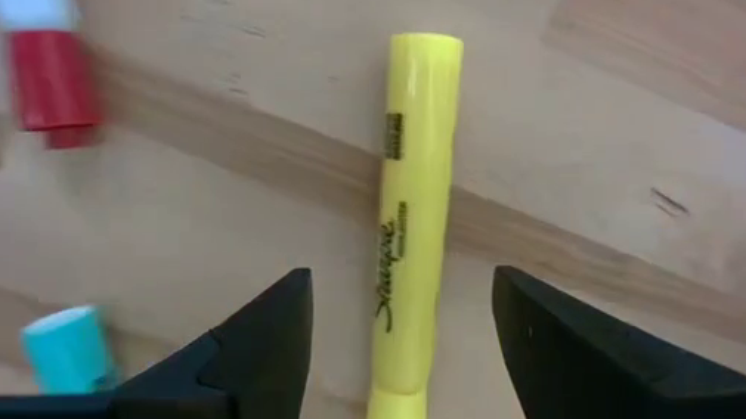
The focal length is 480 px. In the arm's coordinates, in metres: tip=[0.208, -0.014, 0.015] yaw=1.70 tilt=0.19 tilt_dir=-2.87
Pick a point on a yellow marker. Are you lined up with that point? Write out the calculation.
Yellow marker: pixel (405, 244)
Going straight down, the gripper lands at: (409, 268)
Gap right in the image ≈ -0.001 m
Gap up in the image ≈ 0.006 m
Image right, in the arm's axes = (cos(yaw), sin(yaw)) = (cos(1.70), sin(1.70)) = (-0.129, 0.992)
Image up, in the arm's axes = (-sin(yaw), cos(yaw)) = (-0.992, -0.129)
Move = gap right × image right + gap up × image up = -0.001 × (-0.129, 0.992) + 0.006 × (-0.992, -0.129) = (-0.006, -0.002) m
Target = tip + move = (0.208, -0.014) + (-0.006, -0.002) = (0.202, -0.016) m
Length of the move = √((-0.006)² + (-0.002)²) = 0.006 m
Lined up (within 0.02 m)? 0.006 < 0.02, so yes
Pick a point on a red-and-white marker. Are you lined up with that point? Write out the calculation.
Red-and-white marker: pixel (37, 37)
Going straight down, the gripper lands at: (409, 268)
Gap right in the image ≈ -0.091 m
Gap up in the image ≈ 0.057 m
Image right, in the arm's axes = (cos(yaw), sin(yaw)) = (cos(1.70), sin(1.70)) = (-0.129, 0.992)
Image up, in the arm's axes = (-sin(yaw), cos(yaw)) = (-0.992, -0.129)
Move = gap right × image right + gap up × image up = -0.091 × (-0.129, 0.992) + 0.057 × (-0.992, -0.129) = (-0.045, -0.098) m
Target = tip + move = (0.208, -0.014) + (-0.045, -0.098) = (0.163, -0.112) m
Length of the move = √((-0.045)² + (-0.098)²) = 0.108 m
Lined up (within 0.02 m)? 0.108 ≥ 0.02, so no
